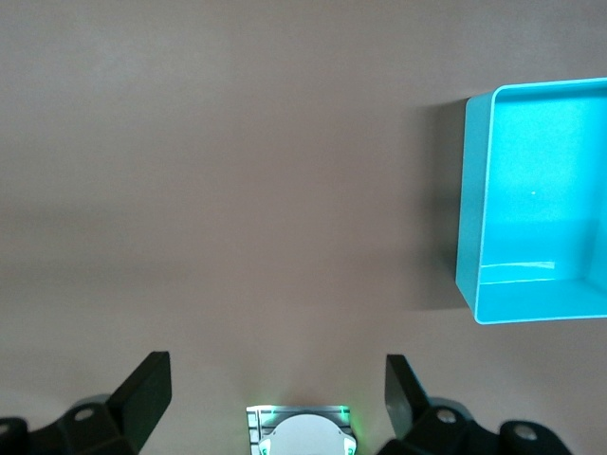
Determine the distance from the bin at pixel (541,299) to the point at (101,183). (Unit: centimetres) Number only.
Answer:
71.1
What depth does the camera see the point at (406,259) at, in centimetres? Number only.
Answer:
60.5
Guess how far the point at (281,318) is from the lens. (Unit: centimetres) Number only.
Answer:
64.0
